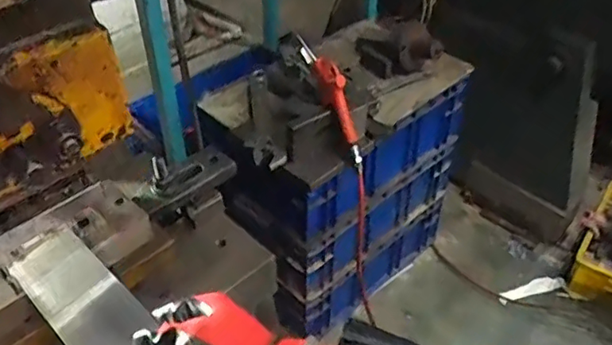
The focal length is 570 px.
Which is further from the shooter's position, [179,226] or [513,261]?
[513,261]

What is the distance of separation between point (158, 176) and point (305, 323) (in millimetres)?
757

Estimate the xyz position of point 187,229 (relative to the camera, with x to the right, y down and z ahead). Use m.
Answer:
(-0.127, 0.061, 0.615)

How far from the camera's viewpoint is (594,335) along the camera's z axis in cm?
129.4

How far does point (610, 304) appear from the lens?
1301mm

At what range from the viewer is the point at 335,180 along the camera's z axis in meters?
1.018

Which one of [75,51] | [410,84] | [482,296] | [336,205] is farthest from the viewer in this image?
[482,296]

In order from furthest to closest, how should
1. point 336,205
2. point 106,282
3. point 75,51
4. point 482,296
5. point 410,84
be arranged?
point 482,296, point 410,84, point 336,205, point 106,282, point 75,51

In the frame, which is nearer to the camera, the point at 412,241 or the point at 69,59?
the point at 69,59

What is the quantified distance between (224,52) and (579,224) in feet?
4.994

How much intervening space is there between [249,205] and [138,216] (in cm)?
54.0

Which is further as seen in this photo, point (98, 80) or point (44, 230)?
point (44, 230)

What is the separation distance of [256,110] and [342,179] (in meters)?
0.201

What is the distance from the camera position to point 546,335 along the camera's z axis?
132.3 centimetres

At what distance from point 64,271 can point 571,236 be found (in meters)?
1.269

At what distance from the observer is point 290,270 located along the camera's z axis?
118.3cm

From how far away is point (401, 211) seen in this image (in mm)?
1296

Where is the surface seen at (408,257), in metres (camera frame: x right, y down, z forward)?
(0.262, 0.217, 1.461)

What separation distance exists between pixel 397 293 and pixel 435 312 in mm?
103

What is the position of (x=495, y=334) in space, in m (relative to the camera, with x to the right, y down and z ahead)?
(0.454, 0.387, 1.377)

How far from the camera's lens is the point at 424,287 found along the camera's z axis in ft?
4.658

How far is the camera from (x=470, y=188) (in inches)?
60.93

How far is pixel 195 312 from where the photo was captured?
44.7 centimetres
